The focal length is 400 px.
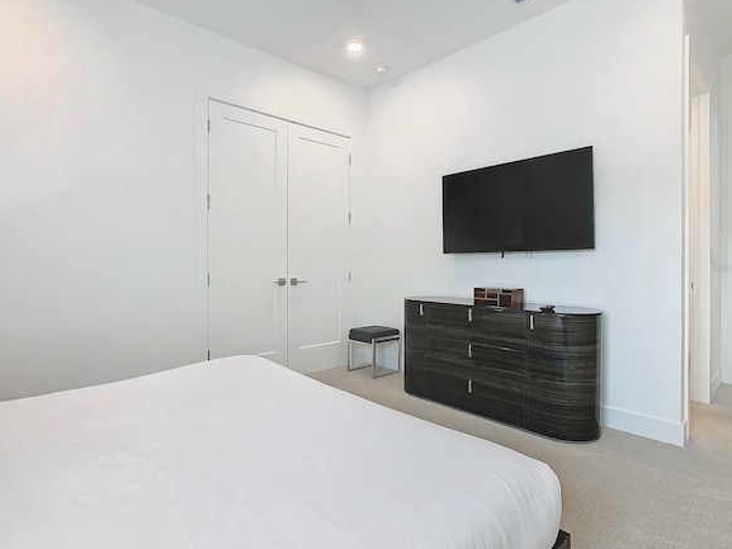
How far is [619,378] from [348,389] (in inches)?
81.1

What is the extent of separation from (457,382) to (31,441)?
8.71ft

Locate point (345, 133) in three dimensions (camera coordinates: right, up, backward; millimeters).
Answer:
(-225, 1529, -4304)

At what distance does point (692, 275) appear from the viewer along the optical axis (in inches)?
132

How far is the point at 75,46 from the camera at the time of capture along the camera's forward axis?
2594 millimetres

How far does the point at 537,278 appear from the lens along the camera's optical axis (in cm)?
321

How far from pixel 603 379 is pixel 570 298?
0.60 metres

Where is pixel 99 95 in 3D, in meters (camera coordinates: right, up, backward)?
(-1.86, 1.25, -2.70)

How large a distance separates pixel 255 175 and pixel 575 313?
2.79 m

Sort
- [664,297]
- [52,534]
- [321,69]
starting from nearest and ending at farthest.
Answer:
[52,534]
[664,297]
[321,69]

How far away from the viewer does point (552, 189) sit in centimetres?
300

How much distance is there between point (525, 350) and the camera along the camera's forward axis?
2758 millimetres

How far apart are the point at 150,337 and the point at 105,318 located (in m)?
0.34

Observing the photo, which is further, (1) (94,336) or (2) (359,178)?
(2) (359,178)

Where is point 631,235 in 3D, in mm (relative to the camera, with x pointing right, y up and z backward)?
(1774, 266, -2742)

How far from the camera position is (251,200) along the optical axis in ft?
11.7

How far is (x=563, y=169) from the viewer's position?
9.63ft

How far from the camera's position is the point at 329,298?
13.9 ft

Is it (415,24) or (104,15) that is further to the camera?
(415,24)

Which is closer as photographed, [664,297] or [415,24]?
[664,297]

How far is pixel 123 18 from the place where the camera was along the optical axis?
2797mm

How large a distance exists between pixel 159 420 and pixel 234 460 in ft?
1.45

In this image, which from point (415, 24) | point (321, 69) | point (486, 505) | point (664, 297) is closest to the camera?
point (486, 505)
